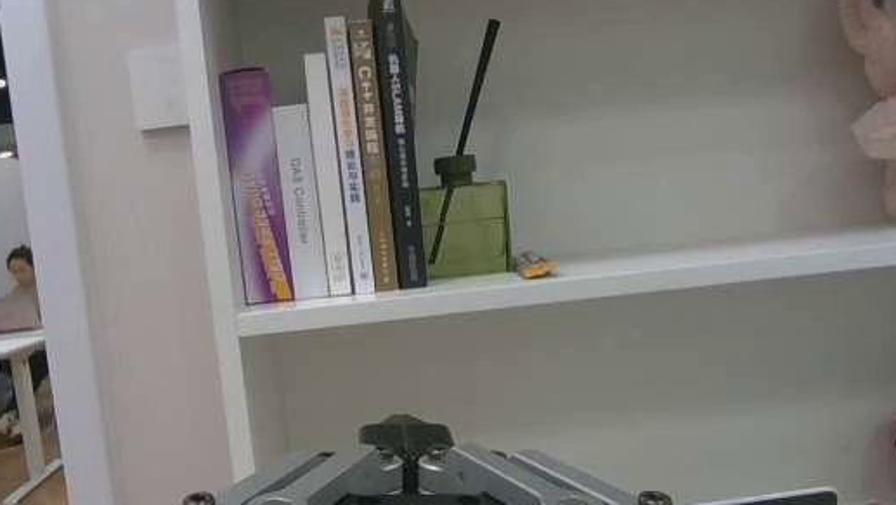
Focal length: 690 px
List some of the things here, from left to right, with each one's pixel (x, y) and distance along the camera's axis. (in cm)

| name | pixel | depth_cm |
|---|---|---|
| white wall switch | [156, 72] | 76.3 |
| purple book | [246, 94] | 58.8 |
| white book | [295, 153] | 59.2 |
| white book | [324, 150] | 59.0 |
| white book | [335, 28] | 58.1 |
| brown book | [375, 167] | 59.2 |
| green glass bottle | [477, 238] | 66.2 |
| small orange object | [527, 264] | 61.9 |

